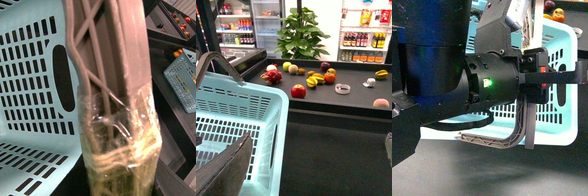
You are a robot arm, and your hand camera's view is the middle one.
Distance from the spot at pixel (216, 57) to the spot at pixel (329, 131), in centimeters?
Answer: 58.0 cm
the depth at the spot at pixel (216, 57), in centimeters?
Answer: 32.3 cm
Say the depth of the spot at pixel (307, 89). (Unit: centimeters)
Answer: 114.7 cm
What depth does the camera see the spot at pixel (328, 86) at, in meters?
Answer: 1.181 m
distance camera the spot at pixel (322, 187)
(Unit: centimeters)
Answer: 52.3 cm
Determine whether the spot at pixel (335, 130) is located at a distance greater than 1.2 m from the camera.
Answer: No
